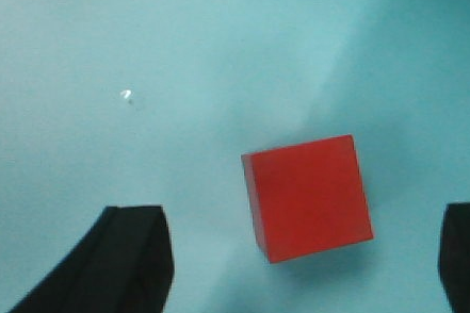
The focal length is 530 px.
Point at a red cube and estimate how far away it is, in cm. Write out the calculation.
Position in the image: (307, 195)
Edge pixels: (296, 145), (317, 251)
Apparent size = √((317 - 296)² + (251 - 145)²) = 108 px
True size ≈ 3.6 cm
Distance = focal length × true size / apparent size = 530 × 3.6 / 108 = 17.7 cm
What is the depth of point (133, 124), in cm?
20.0
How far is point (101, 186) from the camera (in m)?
0.196
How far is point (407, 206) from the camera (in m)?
0.218
